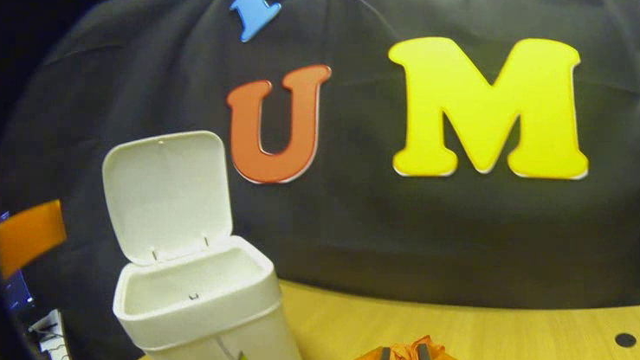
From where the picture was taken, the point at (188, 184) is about 41.8cm away.
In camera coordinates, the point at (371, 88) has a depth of 56.8cm.
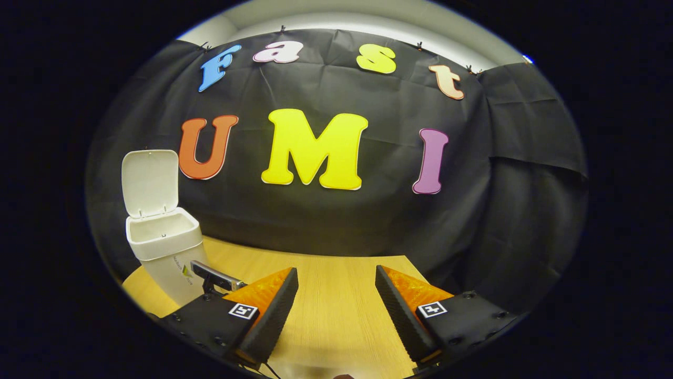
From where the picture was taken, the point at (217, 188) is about 59.0cm away.
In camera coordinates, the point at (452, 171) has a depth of 68.0cm.
